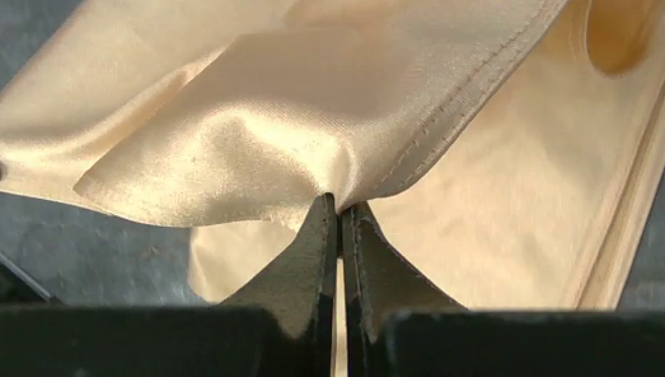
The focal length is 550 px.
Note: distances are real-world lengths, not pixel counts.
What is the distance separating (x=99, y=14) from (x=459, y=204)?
0.603 ft

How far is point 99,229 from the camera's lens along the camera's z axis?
0.476 m

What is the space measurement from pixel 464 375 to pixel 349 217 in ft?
0.304

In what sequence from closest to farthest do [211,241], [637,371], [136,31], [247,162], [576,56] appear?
[637,371] < [247,162] < [576,56] < [136,31] < [211,241]

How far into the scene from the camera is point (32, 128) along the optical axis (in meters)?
0.232

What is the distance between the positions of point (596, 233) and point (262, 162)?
141mm

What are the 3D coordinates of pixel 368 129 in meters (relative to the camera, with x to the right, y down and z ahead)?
(0.009, -0.015, 0.142)

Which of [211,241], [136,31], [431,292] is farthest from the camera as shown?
[211,241]

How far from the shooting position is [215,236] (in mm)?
364

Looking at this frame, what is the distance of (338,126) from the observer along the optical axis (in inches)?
5.81

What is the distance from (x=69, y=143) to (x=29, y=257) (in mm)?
413

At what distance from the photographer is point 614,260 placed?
220 mm

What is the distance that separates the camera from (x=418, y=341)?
34 mm

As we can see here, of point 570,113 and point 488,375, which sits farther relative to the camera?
point 570,113

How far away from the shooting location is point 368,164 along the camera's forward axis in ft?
0.451

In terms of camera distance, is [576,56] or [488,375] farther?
[576,56]

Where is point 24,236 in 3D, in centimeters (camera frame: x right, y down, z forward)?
(-31.5, 4.8, 57.5)

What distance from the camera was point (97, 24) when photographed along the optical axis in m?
0.238

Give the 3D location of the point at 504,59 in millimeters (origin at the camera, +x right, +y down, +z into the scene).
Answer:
(46, -35, 145)

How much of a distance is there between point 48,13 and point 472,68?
1.451 feet

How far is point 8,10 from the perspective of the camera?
0.511m

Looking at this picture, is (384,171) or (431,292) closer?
(431,292)

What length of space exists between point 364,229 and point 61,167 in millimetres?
170
